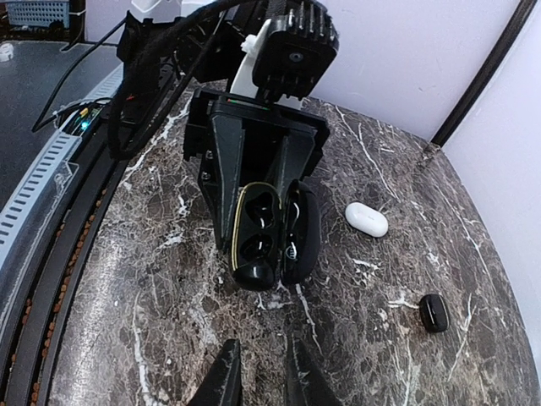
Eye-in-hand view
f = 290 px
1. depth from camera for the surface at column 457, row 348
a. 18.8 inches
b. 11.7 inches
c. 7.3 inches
b.
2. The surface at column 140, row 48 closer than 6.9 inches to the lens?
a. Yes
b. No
b.
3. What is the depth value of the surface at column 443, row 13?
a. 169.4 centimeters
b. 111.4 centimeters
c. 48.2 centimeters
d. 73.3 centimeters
c.
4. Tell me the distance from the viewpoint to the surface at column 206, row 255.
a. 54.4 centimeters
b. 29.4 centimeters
b.
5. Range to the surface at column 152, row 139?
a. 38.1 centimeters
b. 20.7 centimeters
a.
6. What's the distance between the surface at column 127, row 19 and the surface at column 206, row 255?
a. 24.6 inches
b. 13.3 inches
b.
